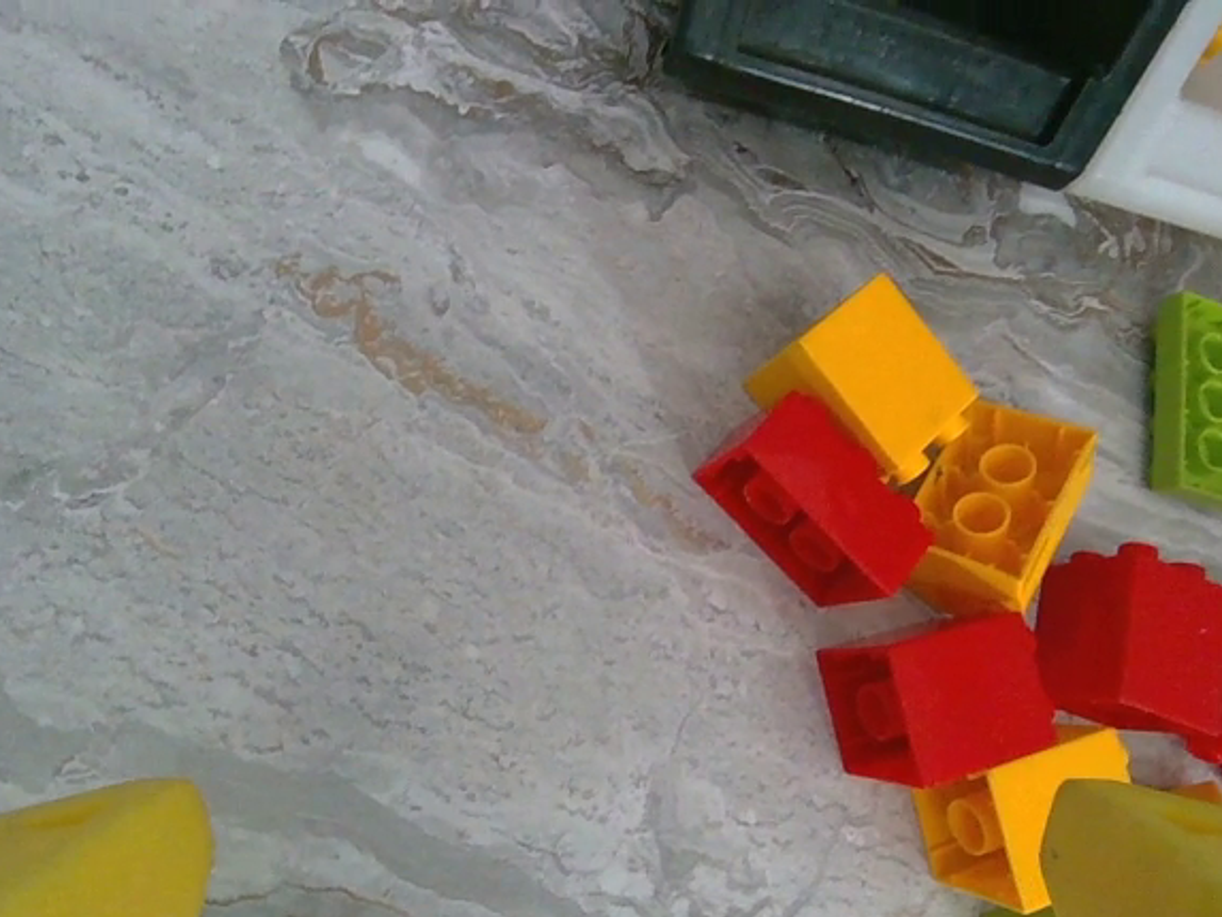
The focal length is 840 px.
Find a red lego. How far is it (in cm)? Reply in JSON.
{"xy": [800, 485], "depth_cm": 18.5}
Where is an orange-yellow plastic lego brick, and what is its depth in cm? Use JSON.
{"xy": [871, 361], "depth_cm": 19.6}
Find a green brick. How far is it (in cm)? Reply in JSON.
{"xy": [1208, 361], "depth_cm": 26.2}
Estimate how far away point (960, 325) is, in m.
0.245
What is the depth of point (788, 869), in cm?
19.9
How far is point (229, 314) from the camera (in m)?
0.187
